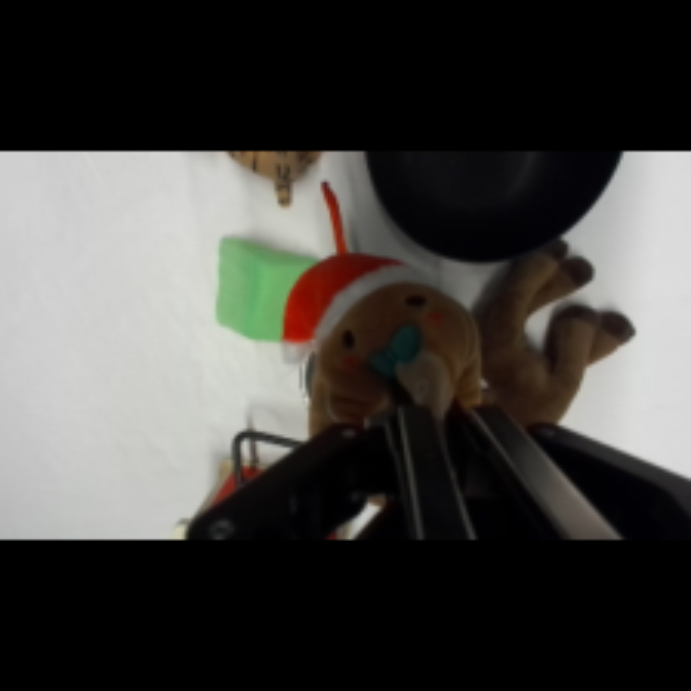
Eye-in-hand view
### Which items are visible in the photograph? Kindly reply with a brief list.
Plush toys, a green block, a black round vessel, a partly hidden red object, a partly visible tan patterned object, and a gripper.

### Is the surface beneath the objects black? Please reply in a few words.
No, it is white.

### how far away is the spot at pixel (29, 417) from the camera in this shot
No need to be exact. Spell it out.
four hundred twenty-five millimetres

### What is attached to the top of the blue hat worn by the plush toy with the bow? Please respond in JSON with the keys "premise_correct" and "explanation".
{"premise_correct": false, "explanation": "The hat is red with white trim, not blue."}

